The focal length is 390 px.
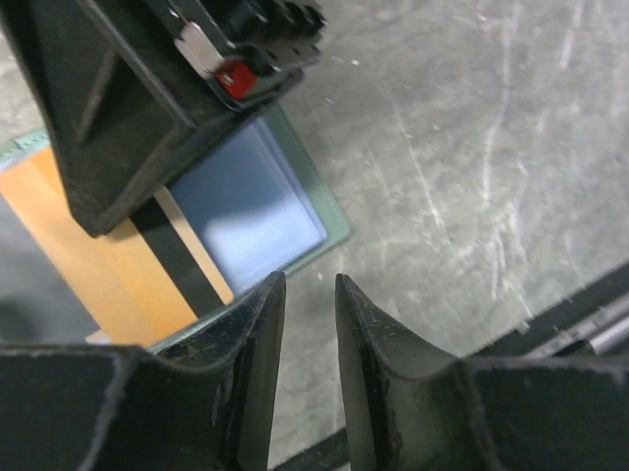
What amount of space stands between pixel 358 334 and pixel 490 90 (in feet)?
0.64

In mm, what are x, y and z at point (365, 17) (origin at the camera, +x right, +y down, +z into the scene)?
(26, -111, 195)

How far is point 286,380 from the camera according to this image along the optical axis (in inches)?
7.47

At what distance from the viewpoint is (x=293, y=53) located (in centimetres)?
10.1

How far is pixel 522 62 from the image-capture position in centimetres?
22.9

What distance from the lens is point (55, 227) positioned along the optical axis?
0.15 metres

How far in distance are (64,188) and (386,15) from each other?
0.562 feet

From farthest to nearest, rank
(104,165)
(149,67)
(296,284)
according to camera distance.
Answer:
(296,284) > (104,165) > (149,67)

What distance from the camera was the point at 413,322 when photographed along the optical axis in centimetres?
21.2

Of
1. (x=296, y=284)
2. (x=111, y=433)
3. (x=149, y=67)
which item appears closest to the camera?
(x=111, y=433)

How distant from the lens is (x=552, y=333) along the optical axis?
26.8cm

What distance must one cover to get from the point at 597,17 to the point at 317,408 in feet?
0.97

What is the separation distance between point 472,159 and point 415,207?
1.85 inches

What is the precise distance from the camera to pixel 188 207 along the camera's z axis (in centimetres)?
16.4

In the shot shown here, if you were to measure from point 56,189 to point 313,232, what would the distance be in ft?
0.35

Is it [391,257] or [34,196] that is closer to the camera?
[34,196]

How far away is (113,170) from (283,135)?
82 mm

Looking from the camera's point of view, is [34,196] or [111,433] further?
[34,196]

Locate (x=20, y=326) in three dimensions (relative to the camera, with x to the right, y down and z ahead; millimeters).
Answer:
(-114, 36, 148)

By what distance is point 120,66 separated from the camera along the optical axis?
88 mm

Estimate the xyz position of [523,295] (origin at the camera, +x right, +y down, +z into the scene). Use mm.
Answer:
(129, 37, 236)

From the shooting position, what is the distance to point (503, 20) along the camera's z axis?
22.3 cm

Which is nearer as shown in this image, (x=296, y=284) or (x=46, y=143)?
(x=46, y=143)
